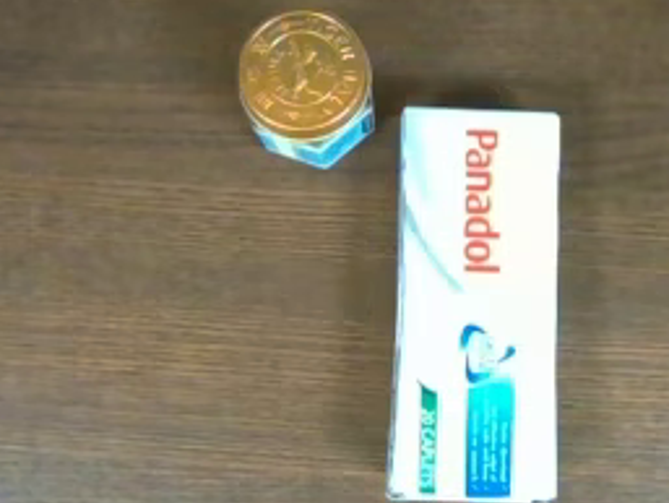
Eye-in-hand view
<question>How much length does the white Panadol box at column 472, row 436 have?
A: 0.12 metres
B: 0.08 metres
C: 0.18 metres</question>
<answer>A</answer>
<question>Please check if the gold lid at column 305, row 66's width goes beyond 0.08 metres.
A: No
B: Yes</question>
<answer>A</answer>
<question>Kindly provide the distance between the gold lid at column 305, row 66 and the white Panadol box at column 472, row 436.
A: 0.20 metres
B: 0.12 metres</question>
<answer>B</answer>
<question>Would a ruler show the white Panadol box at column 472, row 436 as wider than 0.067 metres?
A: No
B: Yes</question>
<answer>A</answer>
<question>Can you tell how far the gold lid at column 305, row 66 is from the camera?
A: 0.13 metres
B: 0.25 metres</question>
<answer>B</answer>
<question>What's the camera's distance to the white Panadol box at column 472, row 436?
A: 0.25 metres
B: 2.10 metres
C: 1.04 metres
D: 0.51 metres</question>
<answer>A</answer>
